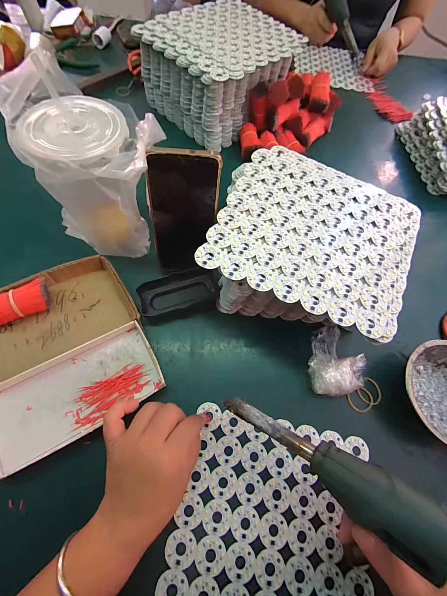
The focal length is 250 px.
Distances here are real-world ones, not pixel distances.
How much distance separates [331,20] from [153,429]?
100.5cm

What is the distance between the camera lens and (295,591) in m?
0.244

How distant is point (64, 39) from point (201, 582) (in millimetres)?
1016

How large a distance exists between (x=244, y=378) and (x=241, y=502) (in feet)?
0.420

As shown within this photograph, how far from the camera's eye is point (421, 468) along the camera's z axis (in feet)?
0.985

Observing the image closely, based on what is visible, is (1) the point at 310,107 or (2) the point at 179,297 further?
(1) the point at 310,107

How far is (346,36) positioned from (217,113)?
0.487 meters

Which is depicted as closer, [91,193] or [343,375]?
[91,193]

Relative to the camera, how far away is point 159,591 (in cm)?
23.4

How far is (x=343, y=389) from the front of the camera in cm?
31.0

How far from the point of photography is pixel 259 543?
257 millimetres

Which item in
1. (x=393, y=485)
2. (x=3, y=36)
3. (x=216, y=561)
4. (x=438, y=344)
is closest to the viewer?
(x=393, y=485)

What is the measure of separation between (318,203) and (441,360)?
274 millimetres

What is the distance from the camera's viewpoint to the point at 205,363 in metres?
0.331

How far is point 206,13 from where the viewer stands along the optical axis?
48.5 cm

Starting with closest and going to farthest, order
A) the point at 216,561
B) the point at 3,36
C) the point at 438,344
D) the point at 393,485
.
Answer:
1. the point at 393,485
2. the point at 216,561
3. the point at 438,344
4. the point at 3,36

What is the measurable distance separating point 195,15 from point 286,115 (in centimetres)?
25.1

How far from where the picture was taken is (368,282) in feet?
0.933

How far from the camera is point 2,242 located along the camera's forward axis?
37.9cm

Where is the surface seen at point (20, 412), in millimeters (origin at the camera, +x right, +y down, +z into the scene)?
(-231, 130, 284)

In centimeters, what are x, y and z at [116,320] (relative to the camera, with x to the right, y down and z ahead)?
(-14.3, 3.1, 33.4)

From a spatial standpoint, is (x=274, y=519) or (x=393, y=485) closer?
(x=393, y=485)

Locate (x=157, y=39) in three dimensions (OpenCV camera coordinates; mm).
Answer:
(-116, -453, 438)
